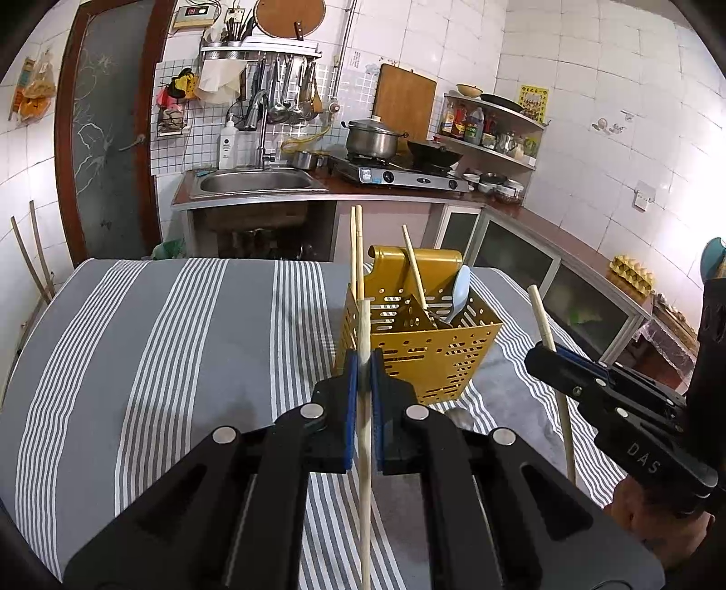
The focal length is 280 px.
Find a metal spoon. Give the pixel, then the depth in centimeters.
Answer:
(458, 414), 30.0 centimeters

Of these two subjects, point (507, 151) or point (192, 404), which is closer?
point (192, 404)

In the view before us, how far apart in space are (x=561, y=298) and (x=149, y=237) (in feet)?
7.01

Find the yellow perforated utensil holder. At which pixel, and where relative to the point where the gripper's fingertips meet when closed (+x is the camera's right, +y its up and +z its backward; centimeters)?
(422, 350), offset (5.5, -2.0, -11.3)

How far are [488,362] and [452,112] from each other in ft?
5.88

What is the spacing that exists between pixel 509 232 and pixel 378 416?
4.908 ft

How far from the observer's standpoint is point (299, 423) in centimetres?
7.4

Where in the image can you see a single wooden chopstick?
(364,454)

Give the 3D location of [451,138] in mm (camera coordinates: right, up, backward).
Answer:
(591, 994, -1589)

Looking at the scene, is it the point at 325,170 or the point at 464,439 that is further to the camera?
the point at 325,170

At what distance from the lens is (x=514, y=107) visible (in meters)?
1.33

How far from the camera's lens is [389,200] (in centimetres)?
109.8

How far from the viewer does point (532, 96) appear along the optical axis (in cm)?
136.1

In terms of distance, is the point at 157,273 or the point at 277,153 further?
the point at 277,153

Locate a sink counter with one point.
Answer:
(254, 186)

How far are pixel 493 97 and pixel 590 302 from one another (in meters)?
1.36

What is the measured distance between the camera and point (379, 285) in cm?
28.2

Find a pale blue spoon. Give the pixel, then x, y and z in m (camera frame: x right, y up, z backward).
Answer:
(461, 291), at (0.110, -0.002, -0.297)

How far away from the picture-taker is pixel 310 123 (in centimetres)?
124.6

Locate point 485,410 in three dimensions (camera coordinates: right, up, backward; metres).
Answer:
(0.157, -0.155, -0.307)

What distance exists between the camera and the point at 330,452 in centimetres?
6.8

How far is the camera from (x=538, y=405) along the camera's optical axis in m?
0.32
